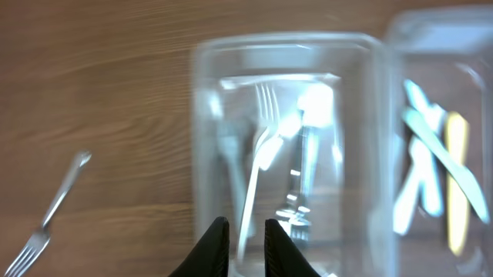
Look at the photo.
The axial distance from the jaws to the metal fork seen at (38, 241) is 18 cm.
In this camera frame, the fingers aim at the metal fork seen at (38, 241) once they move down.
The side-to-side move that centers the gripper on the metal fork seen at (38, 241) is 30 cm to the left.
